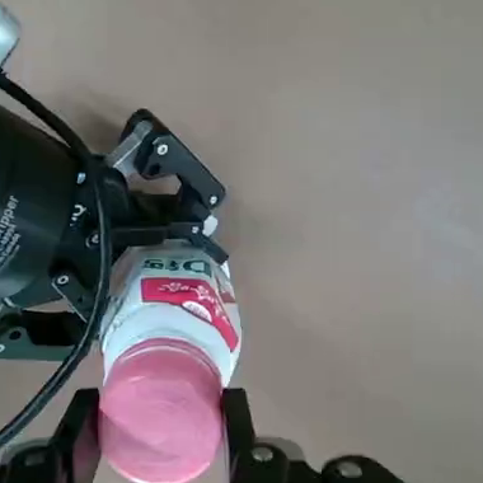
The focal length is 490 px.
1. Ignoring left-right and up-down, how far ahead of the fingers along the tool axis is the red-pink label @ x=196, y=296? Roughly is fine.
0.04 m.
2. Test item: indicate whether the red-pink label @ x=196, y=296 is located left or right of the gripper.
Right.
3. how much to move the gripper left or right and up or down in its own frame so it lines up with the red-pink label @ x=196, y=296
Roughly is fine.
0.01 m right; 0.03 m up.
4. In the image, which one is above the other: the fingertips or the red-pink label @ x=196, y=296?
The red-pink label @ x=196, y=296.
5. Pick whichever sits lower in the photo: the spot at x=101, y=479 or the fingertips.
The spot at x=101, y=479.
